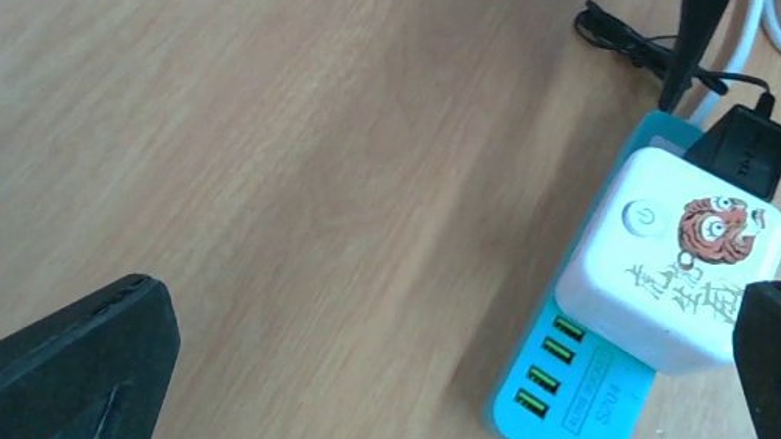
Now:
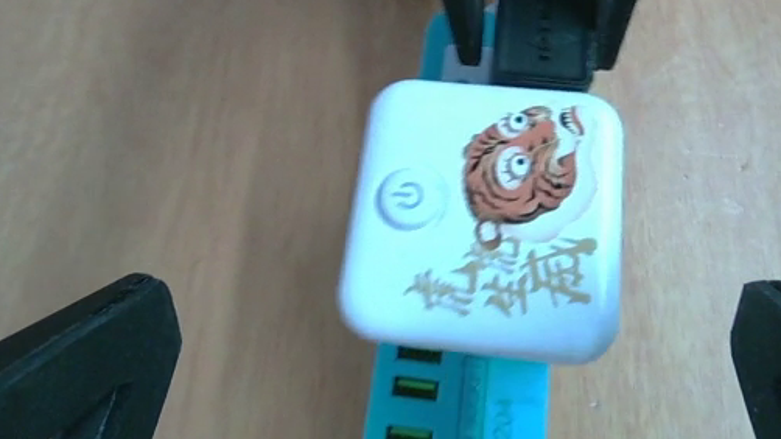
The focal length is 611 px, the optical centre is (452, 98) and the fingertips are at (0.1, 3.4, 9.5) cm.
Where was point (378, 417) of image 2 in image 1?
[528, 357]
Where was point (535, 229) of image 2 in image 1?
[715, 270]
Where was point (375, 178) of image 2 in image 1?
[626, 197]
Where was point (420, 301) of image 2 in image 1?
[632, 279]
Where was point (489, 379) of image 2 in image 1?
[610, 368]
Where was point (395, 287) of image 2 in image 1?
[619, 265]
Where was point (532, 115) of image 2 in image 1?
[735, 203]
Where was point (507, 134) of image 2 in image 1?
[715, 208]
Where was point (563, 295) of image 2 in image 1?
[721, 315]
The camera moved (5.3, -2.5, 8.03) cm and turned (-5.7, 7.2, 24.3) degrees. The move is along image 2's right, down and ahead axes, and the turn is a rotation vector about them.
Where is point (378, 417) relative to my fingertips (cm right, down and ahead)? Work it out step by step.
Match in image 1: (528, 357)
Lens distortion: small
With the camera's turn undone = (528, 357) rotated by (5.7, -7.2, -24.3) degrees = (534, 251)
Shift in y = 251 - 417 = -166 px
Pixels from centre = 251 - 98 = 153 px
Depth = (focal length * move down - pixels from centre * move ahead) / shift = (611 * (-2.5) - 153 * 8.03) / (-166) = (-1527.5 - 1228.59) / (-166) = -2756.09 / (-166) = 16.6 cm
Right of the camera = (x - centre x) * depth / focal length = (378 - 452) * 16.6 / 611 = -2.0 cm
Down from the camera = (y - centre y) * depth / focal length = (417 - 98) * 16.6 / 611 = 8.7 cm
From the fingertips = (right, down, depth) - fingertips = (-2.0, 8.7, 16.6) - (0.1, 3.4, 9.5) = (-2.1, 5.3, 7.1) cm
Between the fingers? no
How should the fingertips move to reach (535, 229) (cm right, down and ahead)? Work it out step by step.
Match in image 1: (715, 270)
Lens distortion: small
With the camera's turn undone = (715, 270) rotated by (5.7, -7.2, -24.3) degrees = (659, 102)
Shift in y = 102 - 229 = -127 px
Pixels from centre = 102 - 98 = 4 px
Depth = (focal length * move down - pixels from centre * move ahead) / shift = (611 * (-2.5) - 4 * 8.03) / (-127) = (-1527.5 - 32.12) / (-127) = -1559.62 / (-127) = 12.3 cm
Right of the camera = (x - centre x) * depth / focal length = (535 - 452) * 12.3 / 611 = 1.7 cm
Down from the camera = (y - centre y) * depth / focal length = (229 - 98) * 12.3 / 611 = 2.6 cm
From the fingertips = (right, down, depth) - fingertips = (1.7, 2.6, 12.3) - (0.1, 3.4, 9.5) = (1.6, -0.8, 2.8) cm
Between the fingers? no
